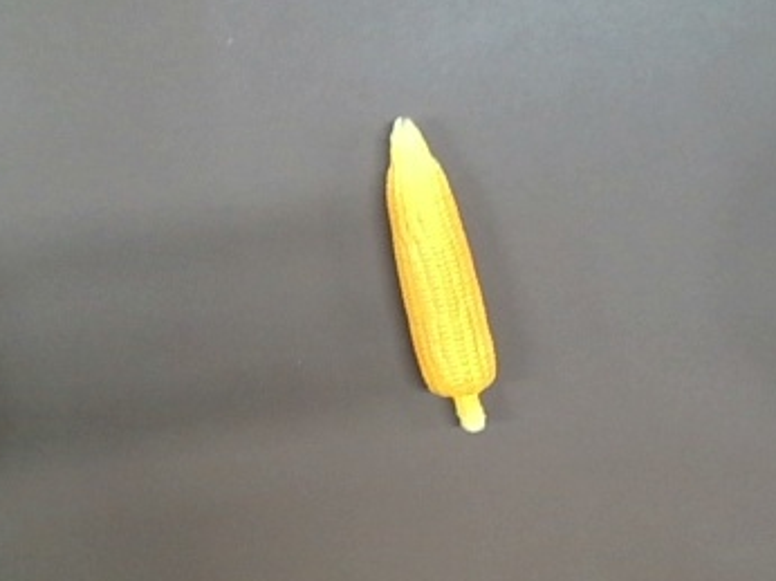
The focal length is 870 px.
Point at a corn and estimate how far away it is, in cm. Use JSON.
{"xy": [442, 294], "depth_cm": 54.0}
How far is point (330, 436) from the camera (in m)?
0.609
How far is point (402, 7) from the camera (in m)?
0.528
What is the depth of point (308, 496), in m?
0.622
